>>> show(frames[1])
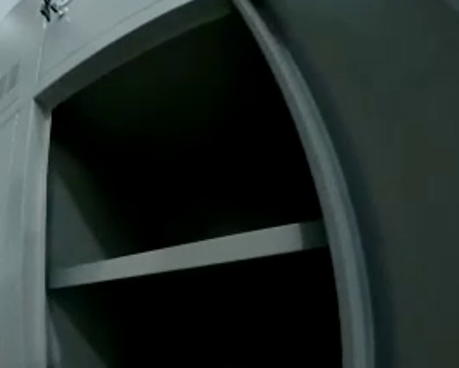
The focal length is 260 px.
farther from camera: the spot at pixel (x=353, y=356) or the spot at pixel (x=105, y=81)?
the spot at pixel (x=105, y=81)

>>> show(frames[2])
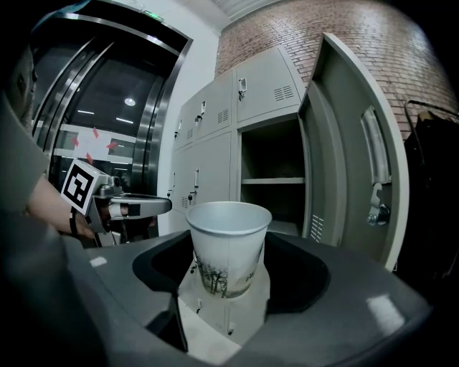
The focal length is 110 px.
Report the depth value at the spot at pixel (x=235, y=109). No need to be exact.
approximately 44 centimetres

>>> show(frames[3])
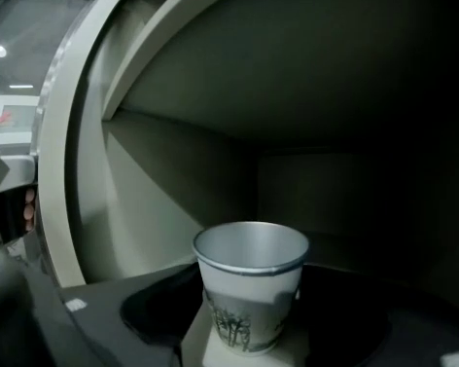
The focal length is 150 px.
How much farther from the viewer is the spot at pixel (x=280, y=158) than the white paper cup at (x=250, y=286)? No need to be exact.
approximately 29 centimetres

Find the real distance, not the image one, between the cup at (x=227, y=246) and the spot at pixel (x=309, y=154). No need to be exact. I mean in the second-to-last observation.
approximately 33 centimetres

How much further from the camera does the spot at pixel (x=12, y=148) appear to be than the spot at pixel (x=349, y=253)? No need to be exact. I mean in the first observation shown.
approximately 11 centimetres

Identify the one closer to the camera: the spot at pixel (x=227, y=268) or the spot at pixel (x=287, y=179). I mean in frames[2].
the spot at pixel (x=227, y=268)

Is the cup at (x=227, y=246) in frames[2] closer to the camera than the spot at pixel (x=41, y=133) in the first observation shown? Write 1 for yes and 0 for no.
1

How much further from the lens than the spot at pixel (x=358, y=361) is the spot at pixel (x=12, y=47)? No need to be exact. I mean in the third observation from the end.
approximately 26 centimetres

